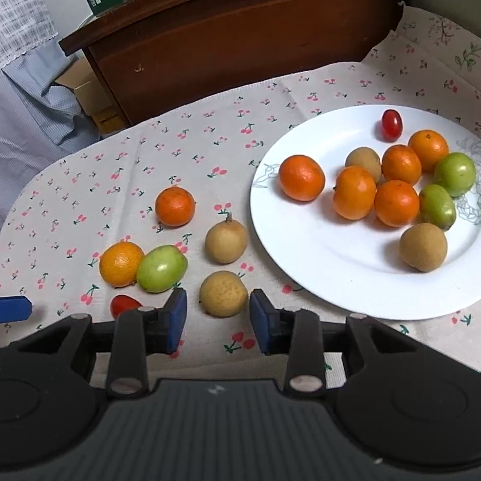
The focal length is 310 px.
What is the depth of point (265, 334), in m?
0.101
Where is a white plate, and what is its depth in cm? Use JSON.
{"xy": [348, 263], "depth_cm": 16.6}
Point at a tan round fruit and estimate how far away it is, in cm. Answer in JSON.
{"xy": [223, 291], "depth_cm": 16.9}
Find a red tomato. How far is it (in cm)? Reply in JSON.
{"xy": [391, 121], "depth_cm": 21.5}
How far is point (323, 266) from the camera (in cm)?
16.7
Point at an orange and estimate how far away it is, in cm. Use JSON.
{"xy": [302, 178], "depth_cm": 19.4}
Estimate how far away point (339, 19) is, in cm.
30.4
